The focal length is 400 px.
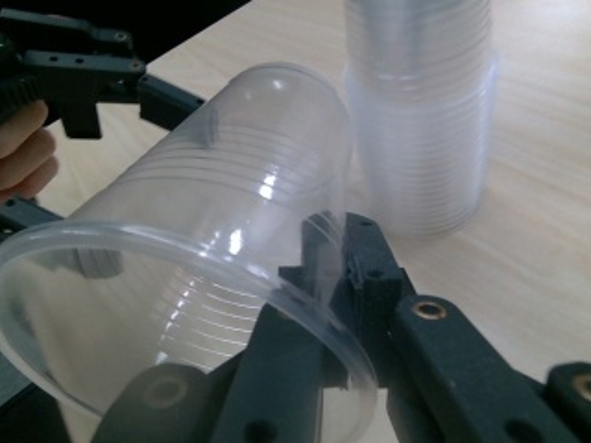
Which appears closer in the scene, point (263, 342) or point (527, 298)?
point (263, 342)

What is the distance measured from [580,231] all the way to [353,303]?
7.51 inches

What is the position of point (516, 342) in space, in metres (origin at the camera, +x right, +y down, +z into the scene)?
(0.103, 0.057, 0.185)

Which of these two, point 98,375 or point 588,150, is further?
point 588,150

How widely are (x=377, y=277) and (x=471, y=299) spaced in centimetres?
14.7

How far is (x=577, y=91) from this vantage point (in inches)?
10.92

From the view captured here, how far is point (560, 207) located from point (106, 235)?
0.238m

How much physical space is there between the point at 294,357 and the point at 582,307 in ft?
0.612

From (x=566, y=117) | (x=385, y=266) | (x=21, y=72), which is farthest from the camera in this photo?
(x=566, y=117)

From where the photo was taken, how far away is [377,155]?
208mm

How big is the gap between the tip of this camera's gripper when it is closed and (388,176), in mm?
113

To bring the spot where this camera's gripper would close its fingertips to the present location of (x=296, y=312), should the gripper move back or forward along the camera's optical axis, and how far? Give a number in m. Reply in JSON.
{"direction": "back", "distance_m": 0.043}

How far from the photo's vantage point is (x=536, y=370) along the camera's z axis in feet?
0.577

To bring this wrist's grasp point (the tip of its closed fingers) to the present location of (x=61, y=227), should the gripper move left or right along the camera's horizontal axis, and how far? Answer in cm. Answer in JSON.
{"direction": "left", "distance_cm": 5.4}

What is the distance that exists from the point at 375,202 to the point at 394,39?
10.1 cm

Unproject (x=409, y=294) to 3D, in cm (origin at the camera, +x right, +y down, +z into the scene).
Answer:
(2.3, 1.5, 8.1)

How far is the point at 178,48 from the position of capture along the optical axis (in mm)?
505

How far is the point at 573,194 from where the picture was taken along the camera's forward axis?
22.6 cm

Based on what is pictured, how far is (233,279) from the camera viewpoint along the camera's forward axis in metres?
0.070

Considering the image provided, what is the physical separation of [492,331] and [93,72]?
21.8 centimetres

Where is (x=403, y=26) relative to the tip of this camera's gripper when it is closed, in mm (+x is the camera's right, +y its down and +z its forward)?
(32, -82, 42)

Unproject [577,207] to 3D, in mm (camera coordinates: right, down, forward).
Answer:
(157, -8, 221)

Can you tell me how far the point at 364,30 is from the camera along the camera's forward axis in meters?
0.168

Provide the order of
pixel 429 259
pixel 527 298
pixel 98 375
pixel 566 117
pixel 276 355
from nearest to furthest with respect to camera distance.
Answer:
pixel 276 355, pixel 98 375, pixel 527 298, pixel 429 259, pixel 566 117

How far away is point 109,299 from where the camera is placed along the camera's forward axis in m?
0.127

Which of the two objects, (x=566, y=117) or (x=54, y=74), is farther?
(x=566, y=117)

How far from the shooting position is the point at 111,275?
12.7cm
